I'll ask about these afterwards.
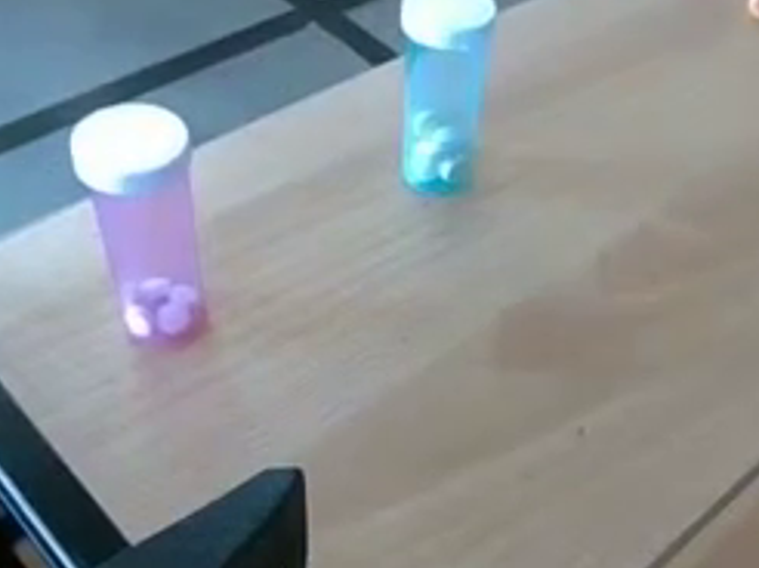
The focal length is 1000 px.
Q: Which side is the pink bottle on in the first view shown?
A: Left
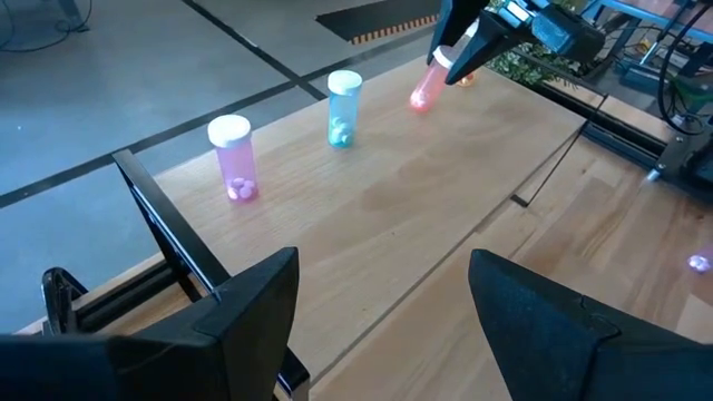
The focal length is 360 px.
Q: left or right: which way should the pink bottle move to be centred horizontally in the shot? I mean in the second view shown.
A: Right
